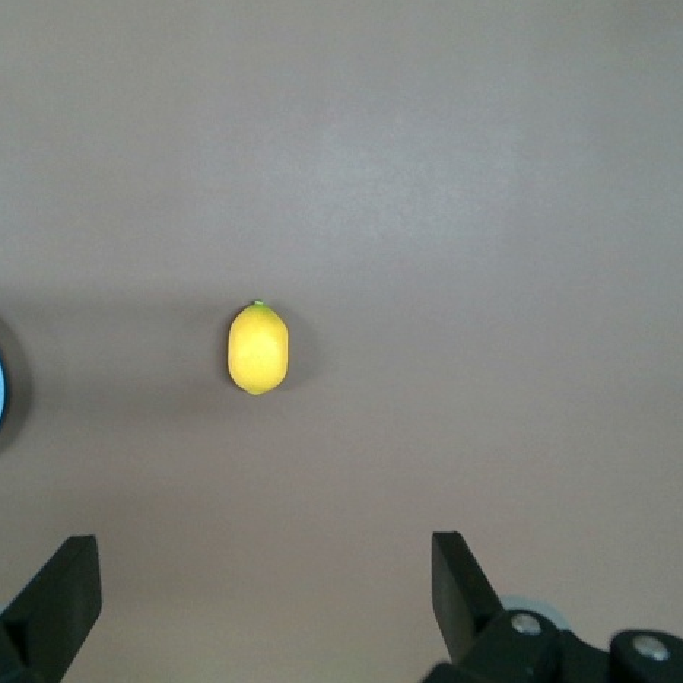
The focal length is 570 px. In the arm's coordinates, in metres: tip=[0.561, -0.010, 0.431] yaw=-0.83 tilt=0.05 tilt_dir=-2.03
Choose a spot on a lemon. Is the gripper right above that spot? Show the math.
Lemon: pixel (257, 332)
Going straight down, the gripper lands at: (281, 335)
Gap right in the image ~ -0.023 m
Gap up in the image ~ 0.003 m
Image right, in the arm's axes = (cos(yaw), sin(yaw)) = (cos(-0.83), sin(-0.83)) = (0.675, -0.738)
Image up, in the arm's axes = (-sin(yaw), cos(yaw)) = (0.738, 0.675)
Move = gap right * image right + gap up * image up = -0.023 * (0.675, -0.738) + 0.003 * (0.738, 0.675) = (-0.013, 0.019) m
New position = tip + move = (0.561, -0.010) + (-0.013, 0.019) = (0.548, 0.009) m
Distance to move = sqrt((-0.013)**2 + 0.019**2) = 0.023 m
Lined up (within 0.02 m)? 0.023 >= 0.02, so no
